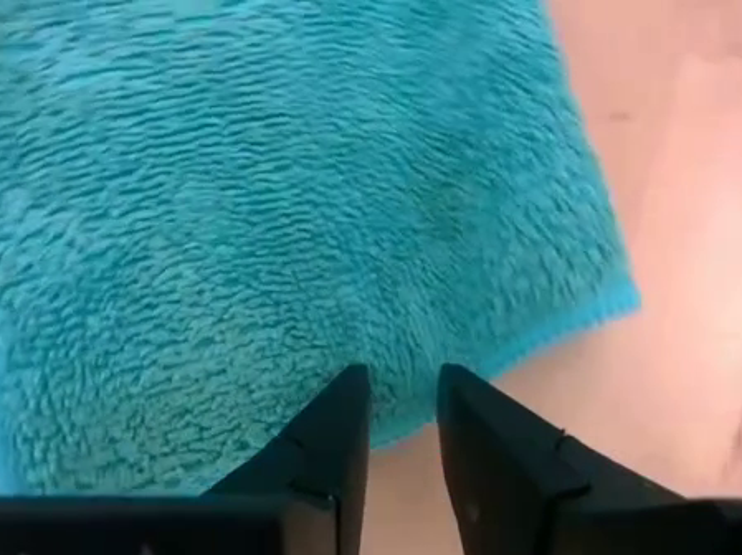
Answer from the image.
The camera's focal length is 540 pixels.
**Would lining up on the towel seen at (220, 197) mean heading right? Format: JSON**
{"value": false}

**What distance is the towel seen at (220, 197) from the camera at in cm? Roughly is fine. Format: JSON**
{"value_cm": 11}

